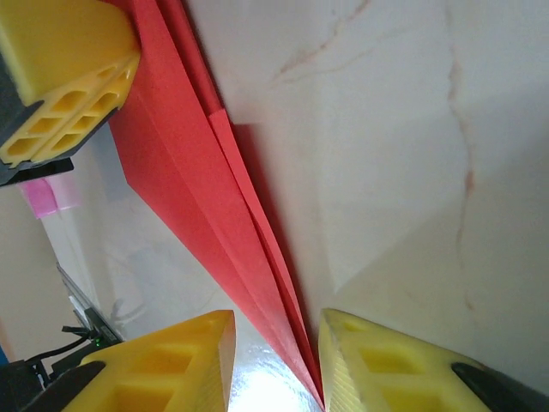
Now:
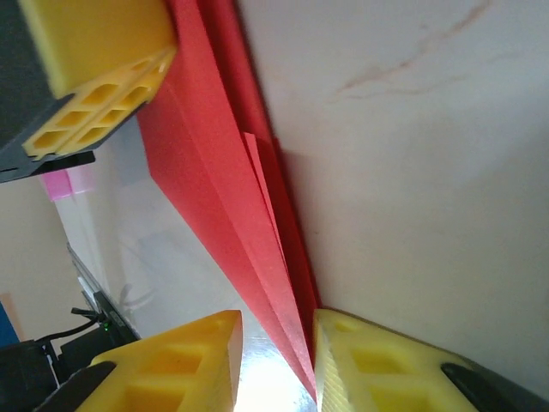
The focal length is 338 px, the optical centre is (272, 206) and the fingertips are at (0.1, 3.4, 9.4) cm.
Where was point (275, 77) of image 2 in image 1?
[224, 71]
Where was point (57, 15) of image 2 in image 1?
[21, 28]
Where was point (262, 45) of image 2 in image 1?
[211, 43]
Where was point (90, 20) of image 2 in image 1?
[54, 32]
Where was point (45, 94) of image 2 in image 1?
[15, 102]
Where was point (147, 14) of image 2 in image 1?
[109, 24]
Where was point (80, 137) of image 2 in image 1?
[54, 144]
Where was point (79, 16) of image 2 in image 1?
[43, 29]
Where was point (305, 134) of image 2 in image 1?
[255, 119]
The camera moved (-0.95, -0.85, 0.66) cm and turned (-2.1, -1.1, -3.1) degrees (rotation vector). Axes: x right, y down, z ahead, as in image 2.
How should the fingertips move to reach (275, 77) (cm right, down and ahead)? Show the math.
Same point in image 1: (224, 71)
Lens distortion: small
Corrected for the turn = (224, 71) rotated by (2.1, 1.1, 3.1) degrees = (238, 54)
Disparity in x = 238 - 275 = -37 px
Pixels from centre = 238 - 272 = -34 px
Depth = (focal length × move right - pixels from centre × move ahead) / disparity = (338 × (-0.95) - (-34) × 0.66) / (-37) = (-321.1 - (-22.44)) / (-37) = -298.66 / (-37) = 8.1 cm
Right of the camera = (x - centre x) × depth / focal length = (275 - 272) × 8.1 / 338 = 0.1 cm
Down from the camera = (y - centre y) × depth / focal length = (77 - 206) × 8.1 / 338 = -3.1 cm
Offset = (right, down, depth) - fingertips = (0.1, -3.1, 8.1) - (0.1, 3.4, 9.4) = (0.0, -6.5, -1.3) cm
Would the fingertips close on that exact spot? no
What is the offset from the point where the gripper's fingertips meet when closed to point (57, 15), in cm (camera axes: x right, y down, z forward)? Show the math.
Same point in image 1: (21, 28)
Lens distortion: small
Corrected for the turn = (21, 28) rotated by (2.1, 1.1, 3.1) degrees = (36, 1)
Disparity in x = 36 - 57 = -21 px
Pixels from centre = 36 - 272 = -236 px
Depth = (focal length × move right - pixels from centre × move ahead) / disparity = (338 × (-0.95) - (-236) × 0.66) / (-21) = (-321.1 - (-155.76)) / (-21) = -165.34 / (-21) = 7.9 cm
Right of the camera = (x - centre x) × depth / focal length = (57 - 272) × 7.9 / 338 = -5.0 cm
Down from the camera = (y - centre y) × depth / focal length = (15 - 206) × 7.9 / 338 = -4.5 cm
Offset = (right, down, depth) - fingertips = (-5.0, -4.5, 7.9) - (0.1, 3.4, 9.4) = (-5.1, -7.9, -1.5) cm
Would the fingertips close on that exact spot? no
